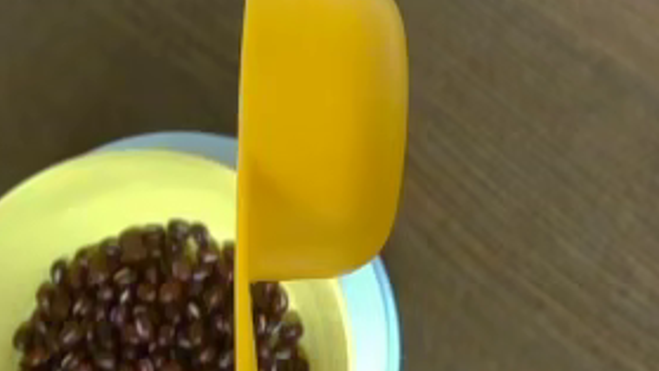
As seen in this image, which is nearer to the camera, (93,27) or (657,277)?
(657,277)

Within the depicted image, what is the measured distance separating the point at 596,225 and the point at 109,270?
0.179 m

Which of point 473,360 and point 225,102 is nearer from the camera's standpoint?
point 473,360

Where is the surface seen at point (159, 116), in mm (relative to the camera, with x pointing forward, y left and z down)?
(306, 68, -27)

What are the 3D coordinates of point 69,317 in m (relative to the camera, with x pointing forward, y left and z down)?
(0.235, 0.083, 0.042)

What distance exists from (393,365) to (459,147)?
0.091 metres

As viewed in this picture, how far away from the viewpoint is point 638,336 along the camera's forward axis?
285 millimetres

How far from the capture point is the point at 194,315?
0.239 metres

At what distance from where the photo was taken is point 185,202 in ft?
0.747

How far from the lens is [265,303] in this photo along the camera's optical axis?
0.234 meters

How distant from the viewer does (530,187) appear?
0.299 meters

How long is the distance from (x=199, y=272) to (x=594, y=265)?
148mm

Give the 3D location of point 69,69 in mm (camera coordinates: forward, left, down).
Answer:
(311, 106, -47)

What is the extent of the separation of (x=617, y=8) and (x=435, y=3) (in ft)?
0.234

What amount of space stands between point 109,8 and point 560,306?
214mm

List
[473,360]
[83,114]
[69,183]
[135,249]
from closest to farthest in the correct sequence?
[69,183]
[135,249]
[473,360]
[83,114]

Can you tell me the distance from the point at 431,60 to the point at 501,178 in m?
0.055

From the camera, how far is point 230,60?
1.023 feet

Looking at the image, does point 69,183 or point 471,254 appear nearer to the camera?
point 69,183

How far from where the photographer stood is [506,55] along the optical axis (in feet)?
1.027

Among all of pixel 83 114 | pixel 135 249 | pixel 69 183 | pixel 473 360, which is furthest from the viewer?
pixel 83 114

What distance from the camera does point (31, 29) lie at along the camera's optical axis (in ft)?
1.034

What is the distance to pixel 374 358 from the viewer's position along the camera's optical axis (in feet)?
0.809
